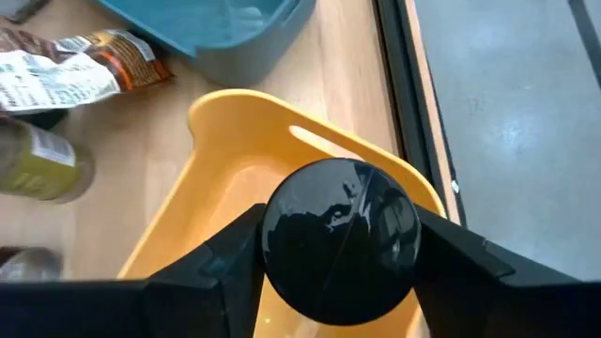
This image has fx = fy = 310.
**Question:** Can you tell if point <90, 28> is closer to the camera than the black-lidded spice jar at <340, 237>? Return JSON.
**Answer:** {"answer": false}

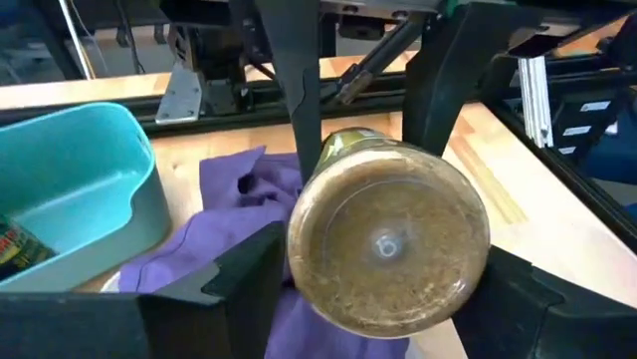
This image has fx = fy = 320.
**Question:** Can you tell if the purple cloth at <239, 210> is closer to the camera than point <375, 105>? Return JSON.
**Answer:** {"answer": true}

